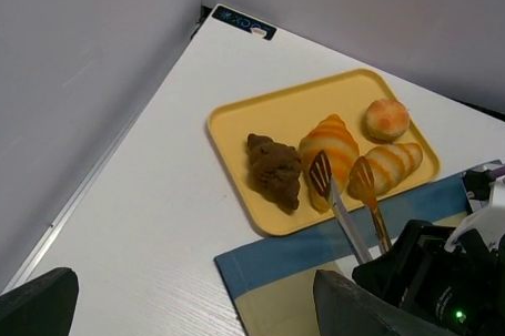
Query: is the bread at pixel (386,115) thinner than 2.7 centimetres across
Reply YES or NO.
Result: NO
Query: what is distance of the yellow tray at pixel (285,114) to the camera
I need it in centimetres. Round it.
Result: 67 centimetres
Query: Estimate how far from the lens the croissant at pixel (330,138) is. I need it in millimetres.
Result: 600 millimetres
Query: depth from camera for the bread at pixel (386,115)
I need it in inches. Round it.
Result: 25 inches
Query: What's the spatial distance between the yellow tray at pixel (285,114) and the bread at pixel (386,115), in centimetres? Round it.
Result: 15 centimetres
